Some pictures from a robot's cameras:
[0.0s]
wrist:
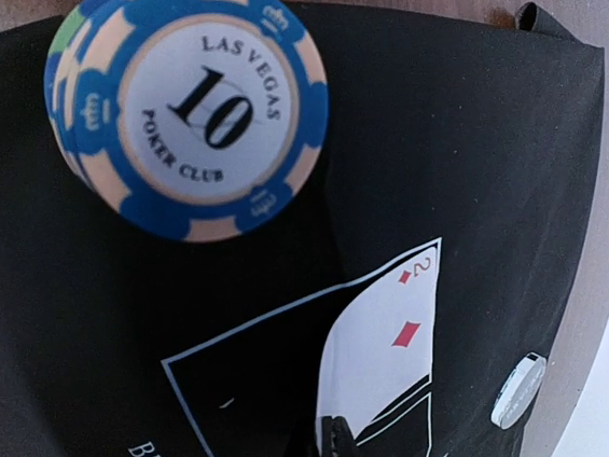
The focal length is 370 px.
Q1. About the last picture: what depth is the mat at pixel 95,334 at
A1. 6.8 cm

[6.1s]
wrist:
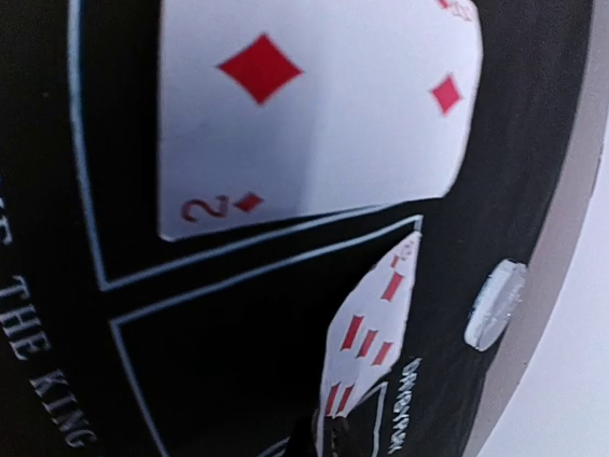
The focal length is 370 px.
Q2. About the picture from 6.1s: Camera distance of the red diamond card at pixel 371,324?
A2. 11.2 cm

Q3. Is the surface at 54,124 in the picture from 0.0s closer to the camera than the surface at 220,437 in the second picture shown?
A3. Yes

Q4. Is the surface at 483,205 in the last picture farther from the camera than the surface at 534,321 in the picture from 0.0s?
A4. No

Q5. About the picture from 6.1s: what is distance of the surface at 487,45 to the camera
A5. 10.5 cm

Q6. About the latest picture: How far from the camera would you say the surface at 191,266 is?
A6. 6.8 cm

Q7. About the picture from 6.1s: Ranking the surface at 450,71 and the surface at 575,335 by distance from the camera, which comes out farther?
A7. The surface at 575,335

